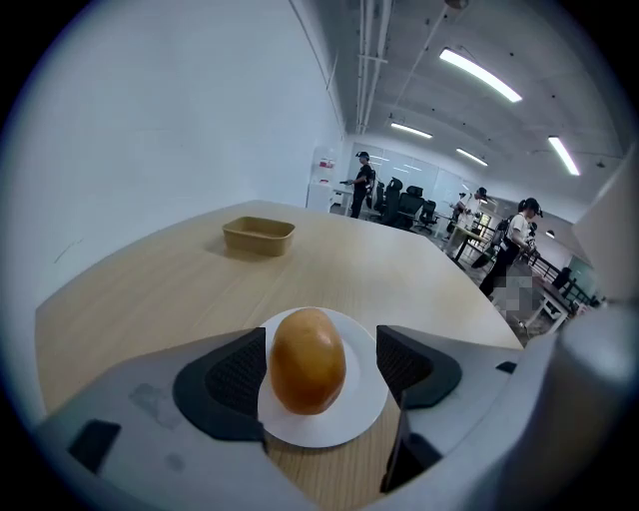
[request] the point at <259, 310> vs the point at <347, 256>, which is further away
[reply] the point at <347, 256>
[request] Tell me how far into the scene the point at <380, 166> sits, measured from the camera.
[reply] 381.7 cm
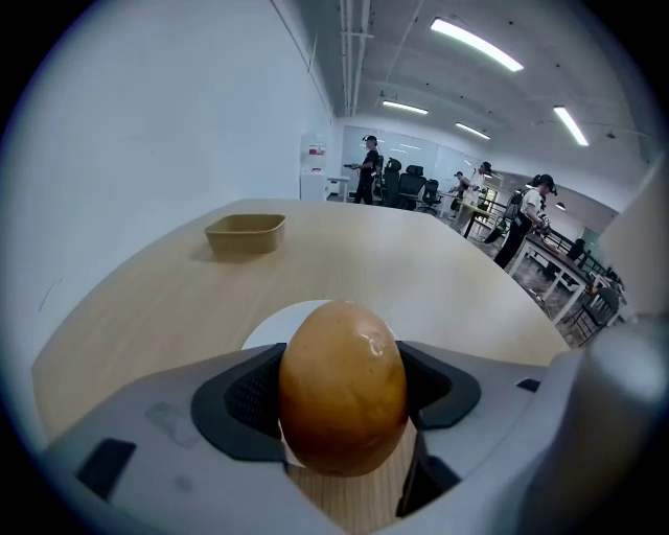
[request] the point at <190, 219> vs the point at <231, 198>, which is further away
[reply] the point at <231, 198>
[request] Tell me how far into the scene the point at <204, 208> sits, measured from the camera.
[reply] 47.3 cm
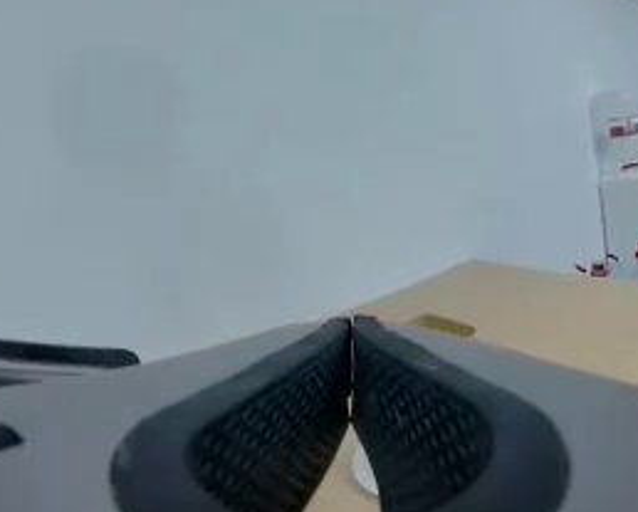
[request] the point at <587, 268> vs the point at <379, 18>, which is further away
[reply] the point at <587, 268>
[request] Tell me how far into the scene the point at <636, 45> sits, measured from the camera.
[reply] 187.1 cm
